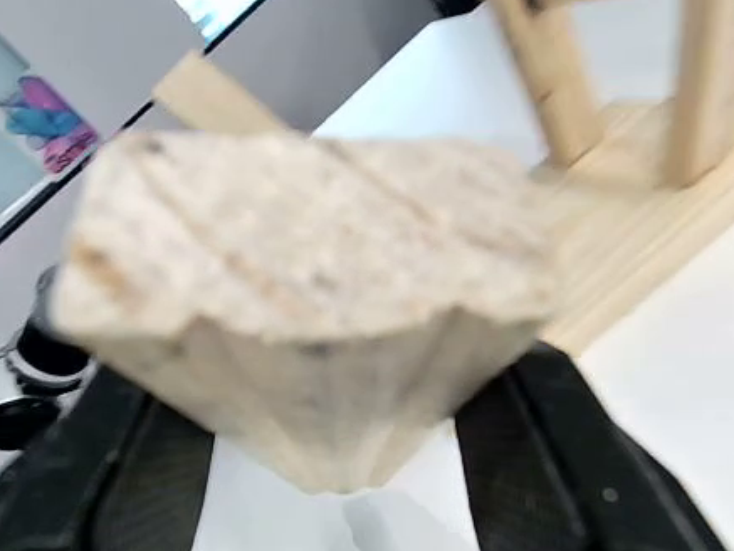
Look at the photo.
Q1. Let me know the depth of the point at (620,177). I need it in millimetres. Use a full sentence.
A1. The point at (620,177) is at a depth of 338mm.

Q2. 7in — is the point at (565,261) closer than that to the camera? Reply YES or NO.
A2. NO

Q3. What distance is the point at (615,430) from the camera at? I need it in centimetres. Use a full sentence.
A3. Seen from the camera, the point at (615,430) lies at a depth of 6.3cm.

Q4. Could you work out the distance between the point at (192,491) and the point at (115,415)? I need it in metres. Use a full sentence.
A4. The distance of the point at (192,491) from the point at (115,415) is about 0.024m.

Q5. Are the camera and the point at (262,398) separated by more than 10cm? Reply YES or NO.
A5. NO

